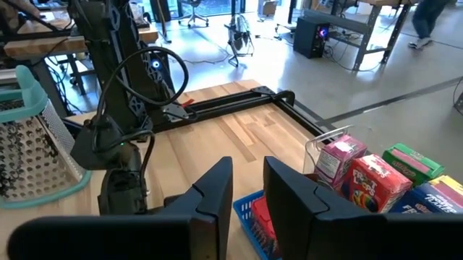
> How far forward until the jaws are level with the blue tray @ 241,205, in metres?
~0.23 m
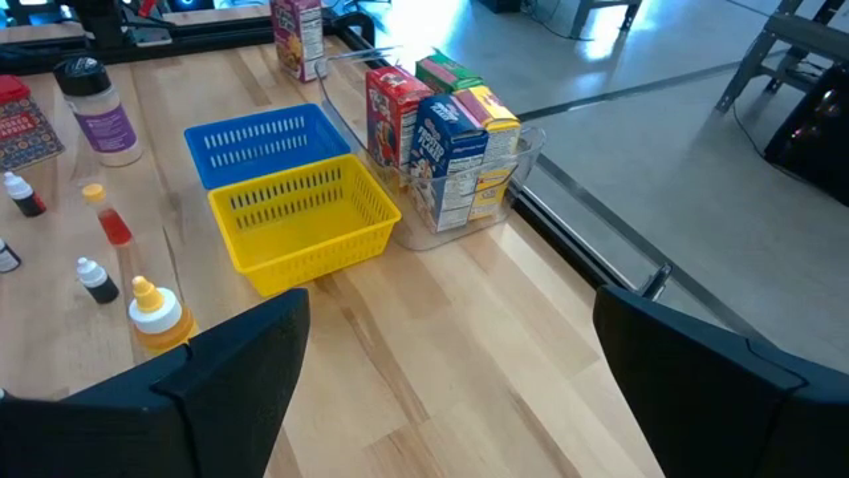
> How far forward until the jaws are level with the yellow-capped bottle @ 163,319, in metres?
~0.14 m
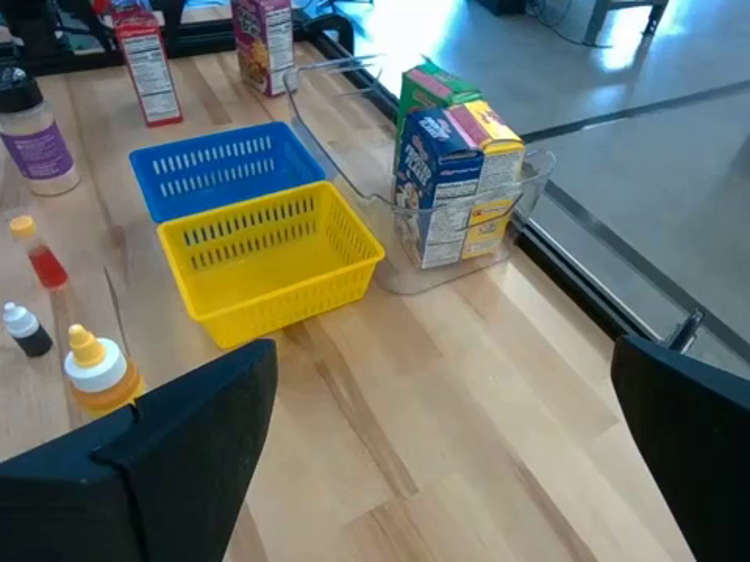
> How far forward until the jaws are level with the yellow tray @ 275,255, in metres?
~0.35 m
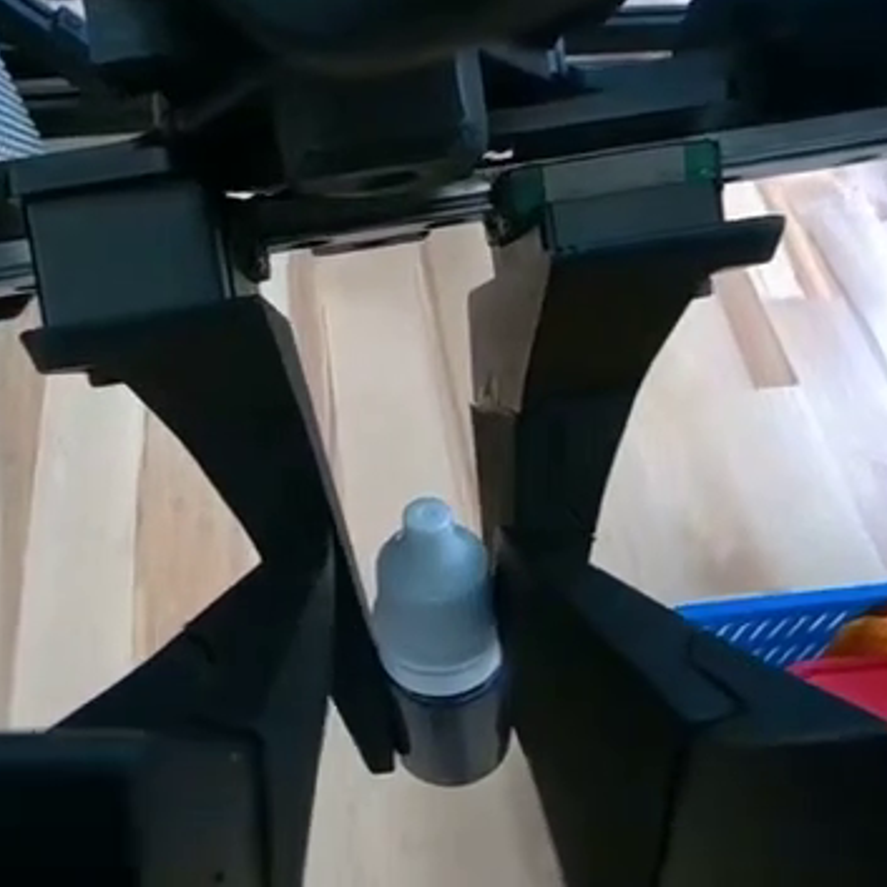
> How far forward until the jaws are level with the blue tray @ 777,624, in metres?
~0.13 m
